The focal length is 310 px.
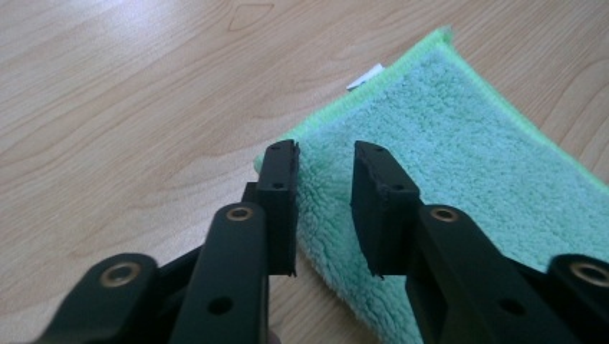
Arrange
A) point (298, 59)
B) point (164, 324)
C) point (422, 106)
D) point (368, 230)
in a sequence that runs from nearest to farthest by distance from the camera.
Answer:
point (164, 324) < point (368, 230) < point (422, 106) < point (298, 59)

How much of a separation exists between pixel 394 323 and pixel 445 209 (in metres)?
0.045

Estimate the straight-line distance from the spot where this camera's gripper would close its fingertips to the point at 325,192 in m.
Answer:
0.007

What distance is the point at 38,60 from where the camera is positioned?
0.151 metres

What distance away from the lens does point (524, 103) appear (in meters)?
0.165

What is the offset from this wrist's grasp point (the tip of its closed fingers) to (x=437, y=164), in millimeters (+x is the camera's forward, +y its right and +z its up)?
(18, 46, 5)

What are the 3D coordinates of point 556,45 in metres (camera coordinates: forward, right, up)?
(0.183, 0.149, 0.075)

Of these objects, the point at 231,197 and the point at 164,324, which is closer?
the point at 164,324

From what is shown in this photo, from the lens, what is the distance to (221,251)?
0.062 metres

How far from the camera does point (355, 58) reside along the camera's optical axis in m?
0.167

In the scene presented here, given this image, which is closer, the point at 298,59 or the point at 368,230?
the point at 368,230

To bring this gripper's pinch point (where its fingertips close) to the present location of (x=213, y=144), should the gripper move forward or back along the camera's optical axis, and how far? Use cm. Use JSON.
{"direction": "forward", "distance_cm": 3.1}

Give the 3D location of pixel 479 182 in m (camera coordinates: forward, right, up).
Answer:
(0.127, 0.072, -0.004)

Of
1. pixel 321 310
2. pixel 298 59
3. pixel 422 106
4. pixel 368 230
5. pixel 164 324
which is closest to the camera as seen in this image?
pixel 164 324

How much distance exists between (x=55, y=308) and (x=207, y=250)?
0.309ft

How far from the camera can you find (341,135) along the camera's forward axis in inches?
5.13

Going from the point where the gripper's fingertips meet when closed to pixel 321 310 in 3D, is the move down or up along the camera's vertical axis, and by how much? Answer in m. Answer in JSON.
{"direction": "down", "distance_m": 0.052}

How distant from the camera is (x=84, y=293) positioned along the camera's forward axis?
5.4cm

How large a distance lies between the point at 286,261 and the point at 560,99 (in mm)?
180

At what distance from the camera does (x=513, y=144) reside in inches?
5.42

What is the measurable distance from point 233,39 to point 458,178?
0.428ft

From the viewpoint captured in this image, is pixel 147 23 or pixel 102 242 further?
pixel 147 23

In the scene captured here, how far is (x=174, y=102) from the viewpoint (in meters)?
0.149

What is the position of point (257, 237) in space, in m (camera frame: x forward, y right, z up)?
(0.066, -0.010, -0.014)

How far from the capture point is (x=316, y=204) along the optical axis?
4.40 inches

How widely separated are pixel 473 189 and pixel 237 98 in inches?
4.44

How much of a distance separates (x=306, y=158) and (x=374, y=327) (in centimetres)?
6.4
